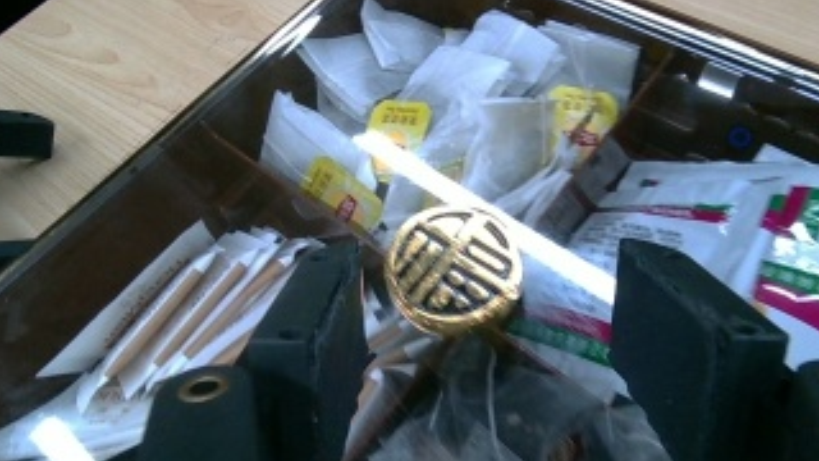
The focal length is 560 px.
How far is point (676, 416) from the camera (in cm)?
8.0
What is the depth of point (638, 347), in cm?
9.2
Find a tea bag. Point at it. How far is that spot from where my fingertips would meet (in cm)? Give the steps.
Where the fingertips would meet: pixel (485, 273), depth ≈ 11.2 cm
Tea bag: pixel (403, 37), depth ≈ 23.1 cm
Forward = object depth - fingertip depth = 23.1 - 11.2 = 11.9 cm
Right of the fingertips ≈ -2.5 cm
Down from the fingertips ≈ -9.1 cm
Distance = sqrt(forward^2 + right^2 + down^2) = sqrt(11.9^2 + (-2.5)^2 + (-9.1)^2) = 15.2 cm
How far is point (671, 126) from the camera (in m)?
0.22
